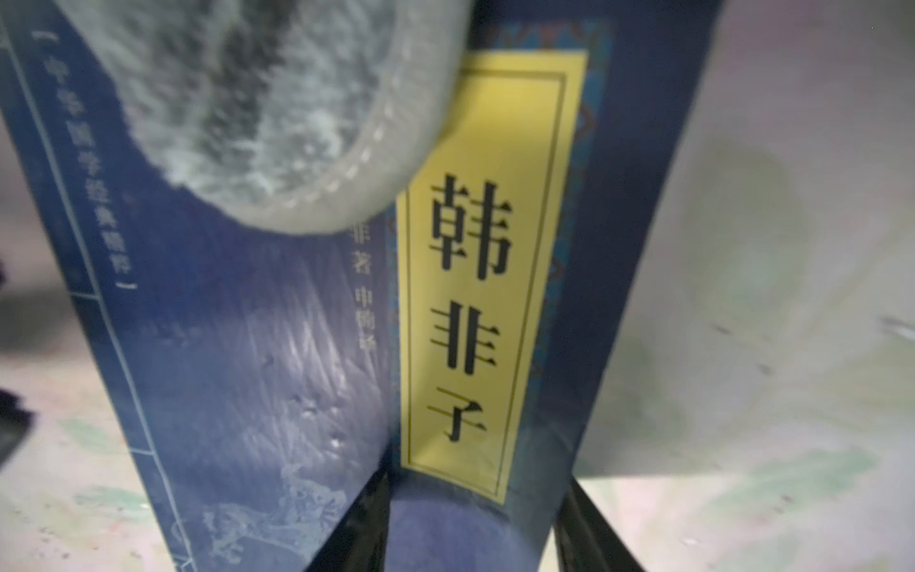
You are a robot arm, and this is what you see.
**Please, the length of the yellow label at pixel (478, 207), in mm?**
About 88 mm

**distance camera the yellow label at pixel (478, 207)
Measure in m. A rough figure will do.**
About 0.06 m

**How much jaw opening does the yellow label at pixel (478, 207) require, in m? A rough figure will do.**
About 0.03 m

